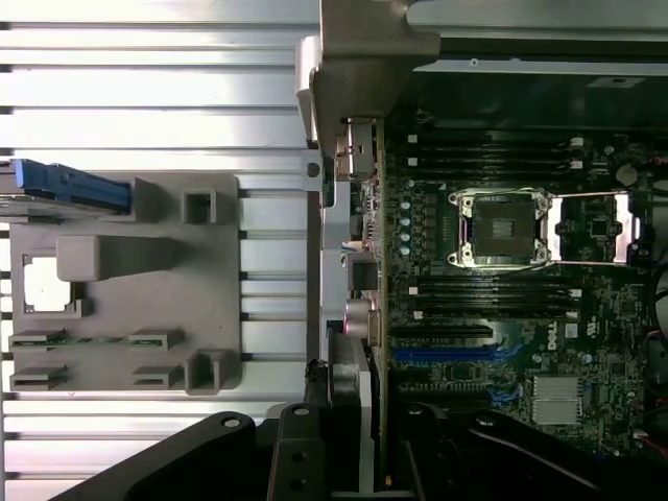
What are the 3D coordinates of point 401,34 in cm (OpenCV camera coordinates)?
(1.5, -5.0, 9.2)

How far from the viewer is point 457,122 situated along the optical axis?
35.8 centimetres

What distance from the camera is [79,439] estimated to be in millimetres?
403

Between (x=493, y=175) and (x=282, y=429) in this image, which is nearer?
(x=282, y=429)

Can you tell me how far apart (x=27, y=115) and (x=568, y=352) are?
565mm

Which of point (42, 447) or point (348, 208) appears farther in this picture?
point (42, 447)

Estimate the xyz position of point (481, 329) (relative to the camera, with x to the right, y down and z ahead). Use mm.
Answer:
(137, 68, 379)

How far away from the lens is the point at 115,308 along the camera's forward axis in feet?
1.290

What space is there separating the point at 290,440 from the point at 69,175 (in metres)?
0.261

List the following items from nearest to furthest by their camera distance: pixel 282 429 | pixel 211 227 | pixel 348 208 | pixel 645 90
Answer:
pixel 282 429
pixel 348 208
pixel 645 90
pixel 211 227

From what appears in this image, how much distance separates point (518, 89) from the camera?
0.858 ft

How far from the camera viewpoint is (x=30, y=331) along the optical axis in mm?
385

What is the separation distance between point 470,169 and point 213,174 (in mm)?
240

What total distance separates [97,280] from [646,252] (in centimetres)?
45.6

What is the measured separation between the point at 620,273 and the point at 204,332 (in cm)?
39.8

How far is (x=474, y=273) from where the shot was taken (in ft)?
1.241

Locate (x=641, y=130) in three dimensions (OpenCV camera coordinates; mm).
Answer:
(284, -114, 374)

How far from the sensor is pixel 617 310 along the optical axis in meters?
0.382

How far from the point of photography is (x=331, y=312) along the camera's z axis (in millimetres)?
230

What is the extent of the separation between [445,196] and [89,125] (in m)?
0.347

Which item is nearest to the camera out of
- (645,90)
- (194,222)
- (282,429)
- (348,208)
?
(282,429)

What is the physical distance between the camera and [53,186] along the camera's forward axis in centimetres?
25.5
